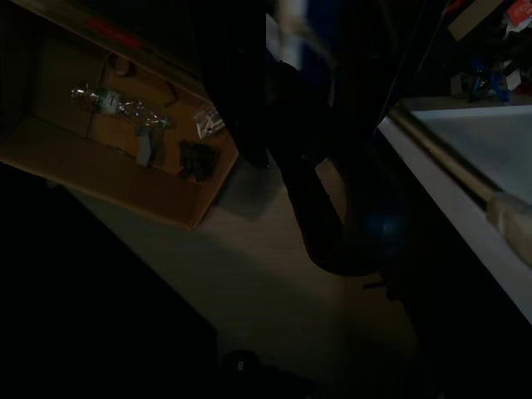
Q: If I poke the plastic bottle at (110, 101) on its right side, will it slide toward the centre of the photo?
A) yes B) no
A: B) no
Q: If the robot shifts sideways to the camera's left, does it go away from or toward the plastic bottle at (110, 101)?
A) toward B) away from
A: A) toward
